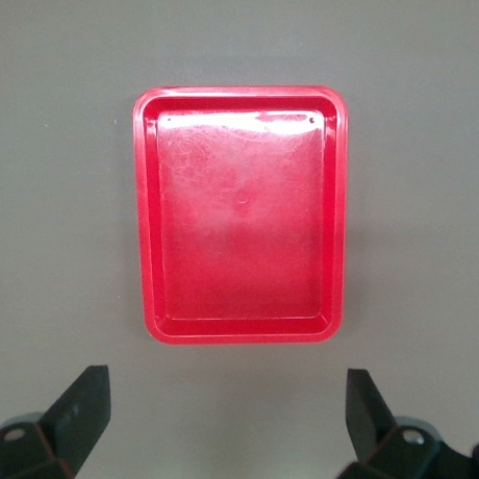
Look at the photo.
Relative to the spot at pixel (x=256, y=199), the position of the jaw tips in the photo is lower.
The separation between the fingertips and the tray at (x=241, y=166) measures 396mm.
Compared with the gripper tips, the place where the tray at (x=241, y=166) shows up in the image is higher.
